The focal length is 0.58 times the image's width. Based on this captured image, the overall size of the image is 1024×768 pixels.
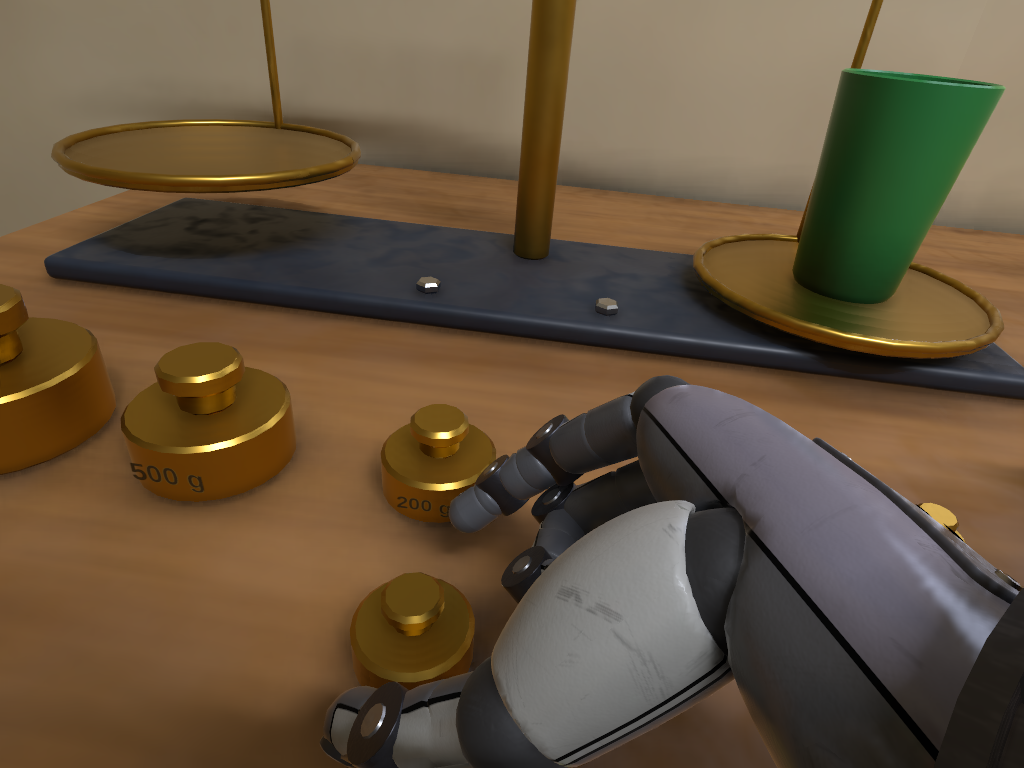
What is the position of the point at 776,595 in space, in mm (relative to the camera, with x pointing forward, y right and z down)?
(66, 29, 23)

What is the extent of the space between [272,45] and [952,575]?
0.47 metres

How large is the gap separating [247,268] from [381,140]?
1.155 ft

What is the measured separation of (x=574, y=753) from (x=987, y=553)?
0.689ft

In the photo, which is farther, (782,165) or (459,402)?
(782,165)

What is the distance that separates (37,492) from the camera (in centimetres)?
20.7

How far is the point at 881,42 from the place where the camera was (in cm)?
54.3

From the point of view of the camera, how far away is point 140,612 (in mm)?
171

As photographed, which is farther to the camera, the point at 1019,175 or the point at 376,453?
the point at 1019,175

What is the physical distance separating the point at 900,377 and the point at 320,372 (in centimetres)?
29.0

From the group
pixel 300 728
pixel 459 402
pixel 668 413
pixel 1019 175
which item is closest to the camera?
pixel 668 413

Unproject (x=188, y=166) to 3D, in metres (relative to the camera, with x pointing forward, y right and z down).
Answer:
(0.327, -0.175, -0.117)

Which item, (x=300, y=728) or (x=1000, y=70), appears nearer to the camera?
(x=300, y=728)

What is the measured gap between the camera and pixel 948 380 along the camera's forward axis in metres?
0.31

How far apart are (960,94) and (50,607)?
1.300 feet

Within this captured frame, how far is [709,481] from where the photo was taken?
8.6 cm

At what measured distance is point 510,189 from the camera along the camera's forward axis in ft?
1.97

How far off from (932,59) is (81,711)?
727 millimetres

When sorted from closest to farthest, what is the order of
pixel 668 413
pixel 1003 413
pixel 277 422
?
pixel 668 413, pixel 277 422, pixel 1003 413

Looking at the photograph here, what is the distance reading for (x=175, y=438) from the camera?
200 mm

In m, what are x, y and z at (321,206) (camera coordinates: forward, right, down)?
(0.507, -0.159, -0.149)

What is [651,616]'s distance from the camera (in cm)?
7.4

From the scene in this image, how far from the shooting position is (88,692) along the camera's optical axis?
0.15 metres
